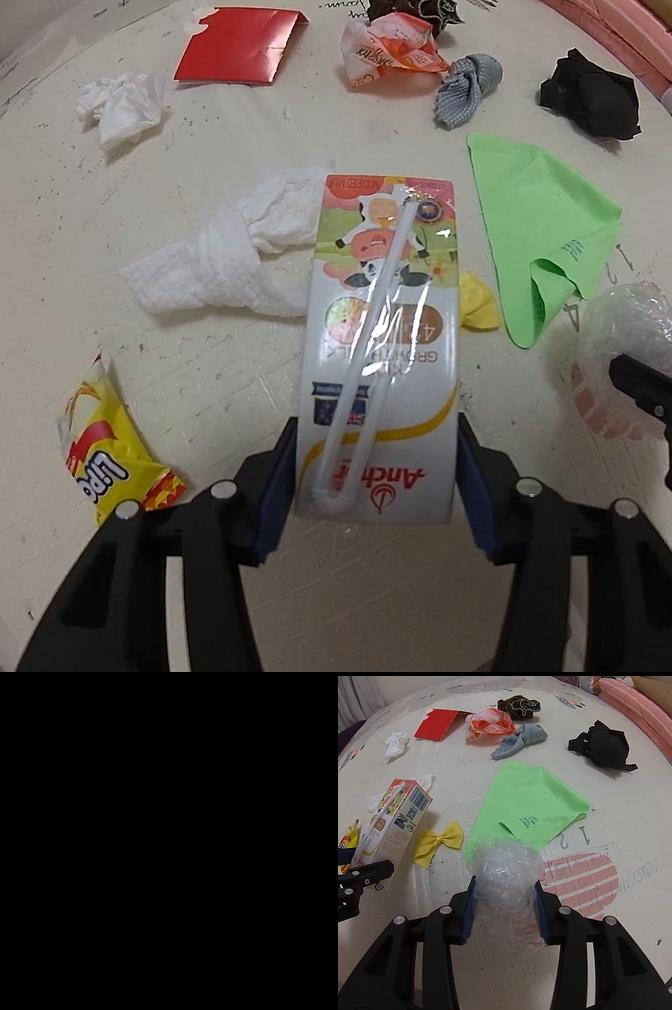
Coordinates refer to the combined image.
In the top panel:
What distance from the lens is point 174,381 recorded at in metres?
0.16

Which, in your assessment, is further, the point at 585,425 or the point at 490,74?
the point at 490,74

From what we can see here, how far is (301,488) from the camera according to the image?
0.319 feet

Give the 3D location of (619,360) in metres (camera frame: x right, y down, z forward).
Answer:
(0.131, 0.011, 0.118)

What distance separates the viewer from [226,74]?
0.674 feet

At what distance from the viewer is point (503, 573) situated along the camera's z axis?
0.451 ft

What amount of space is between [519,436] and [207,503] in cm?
15.7

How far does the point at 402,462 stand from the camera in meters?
0.10

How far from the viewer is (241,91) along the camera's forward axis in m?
0.21

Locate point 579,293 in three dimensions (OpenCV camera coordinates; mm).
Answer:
(161, -29, 185)

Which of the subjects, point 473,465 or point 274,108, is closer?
point 473,465

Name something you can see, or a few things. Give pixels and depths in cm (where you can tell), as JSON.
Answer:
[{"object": "milk carton", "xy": [383, 345], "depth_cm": 10.2}, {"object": "floor mat", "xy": [41, 311]}]

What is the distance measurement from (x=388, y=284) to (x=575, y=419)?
0.15 metres

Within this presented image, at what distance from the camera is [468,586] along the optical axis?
5.35 inches

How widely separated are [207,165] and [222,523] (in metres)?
0.21

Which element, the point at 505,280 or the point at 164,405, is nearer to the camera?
the point at 164,405

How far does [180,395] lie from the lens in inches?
6.18

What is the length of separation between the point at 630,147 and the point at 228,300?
1.502 ft
